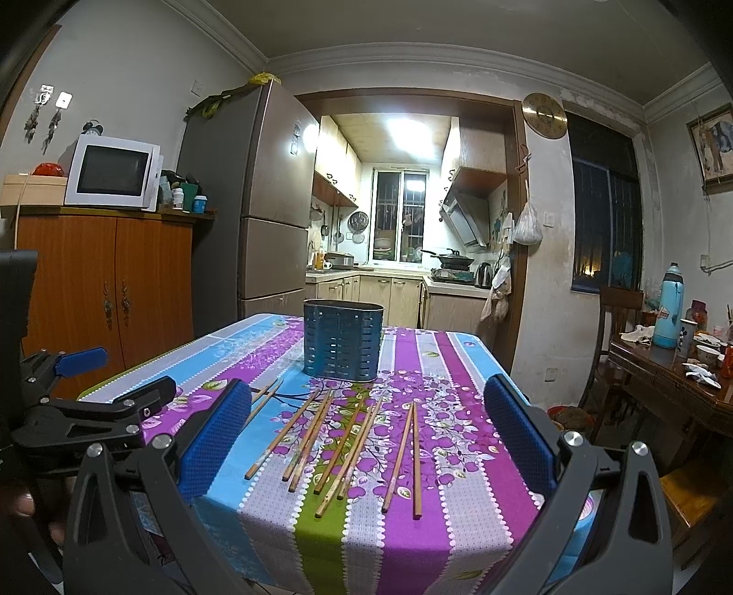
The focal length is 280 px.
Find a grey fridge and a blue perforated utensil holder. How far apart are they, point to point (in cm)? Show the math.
Grey fridge: pixel (248, 155), depth ≈ 102.4 cm
Blue perforated utensil holder: pixel (342, 338), depth ≈ 50.5 cm
Gap in the image plane ≈ 84.9 cm
Depth gap = 102.4 - 50.5 = 51.9 cm
Straight-line distance = √(gap in the image plane² + depth gap²) = √(84.9² + 51.9²) = 99.5 cm
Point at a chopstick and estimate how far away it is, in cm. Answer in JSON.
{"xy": [286, 428], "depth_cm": 34.3}
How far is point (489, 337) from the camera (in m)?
1.869
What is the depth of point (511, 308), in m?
1.587
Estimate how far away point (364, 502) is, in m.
0.232
